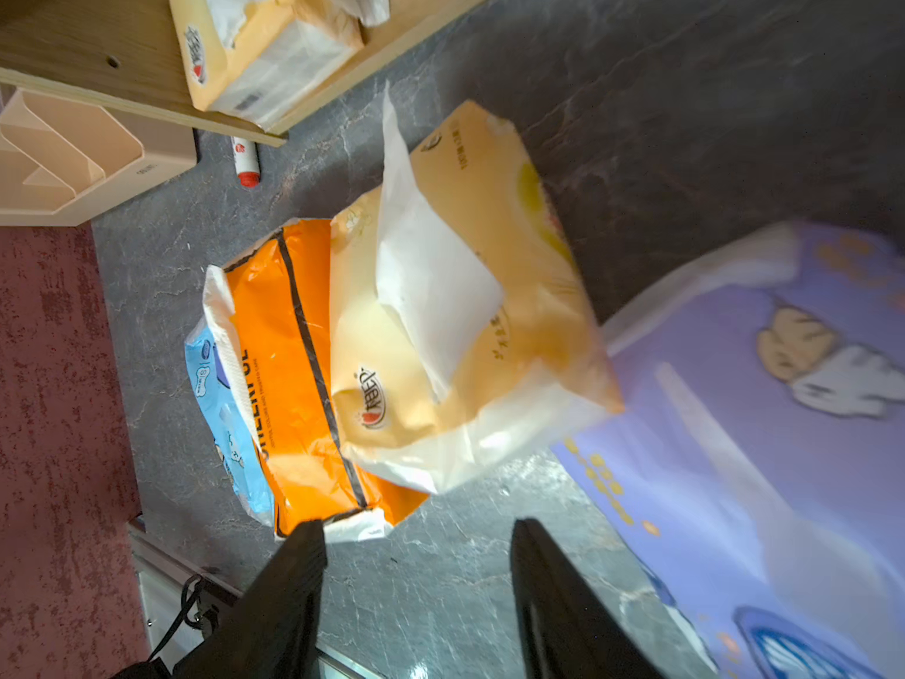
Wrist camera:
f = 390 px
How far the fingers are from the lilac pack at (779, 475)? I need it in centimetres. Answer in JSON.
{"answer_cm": 9.7}
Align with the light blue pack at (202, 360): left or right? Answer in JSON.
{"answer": "left"}
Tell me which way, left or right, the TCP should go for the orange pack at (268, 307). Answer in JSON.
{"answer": "left"}
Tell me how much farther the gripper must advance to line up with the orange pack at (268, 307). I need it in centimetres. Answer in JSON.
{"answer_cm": 11.3}
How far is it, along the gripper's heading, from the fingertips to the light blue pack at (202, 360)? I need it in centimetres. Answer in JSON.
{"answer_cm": 19.9}
